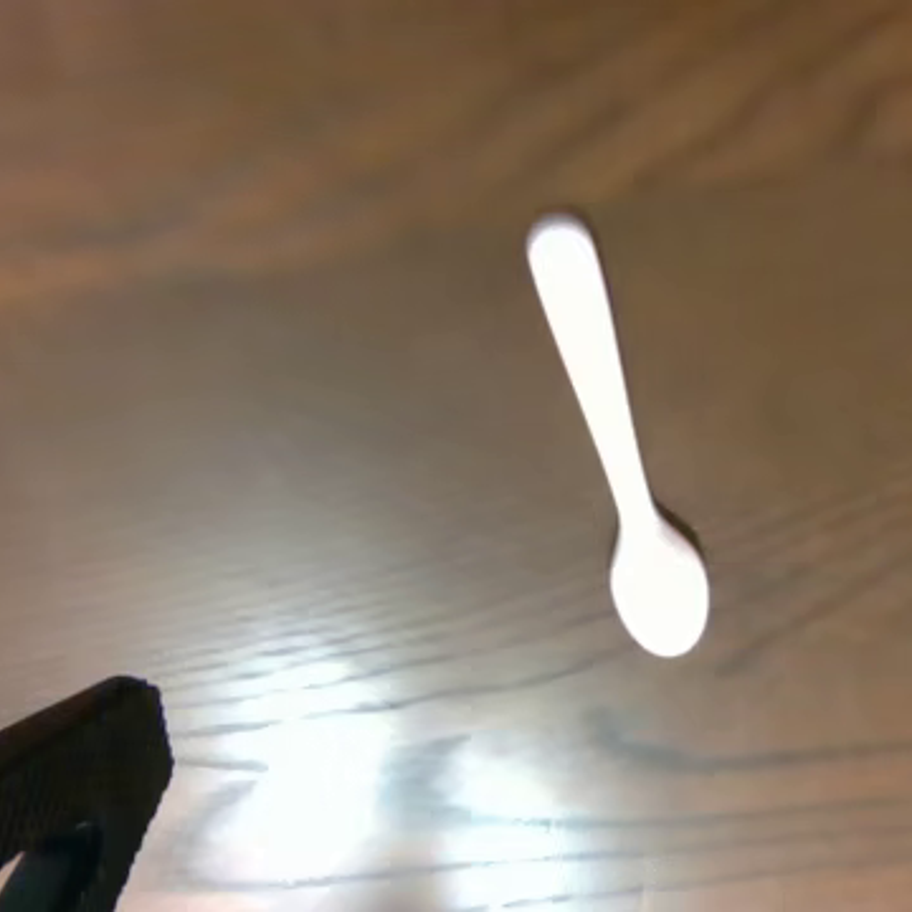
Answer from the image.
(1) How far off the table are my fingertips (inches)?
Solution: 7.6
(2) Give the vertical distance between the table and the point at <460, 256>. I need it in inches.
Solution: 0.0
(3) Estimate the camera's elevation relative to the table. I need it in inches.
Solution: 11.0
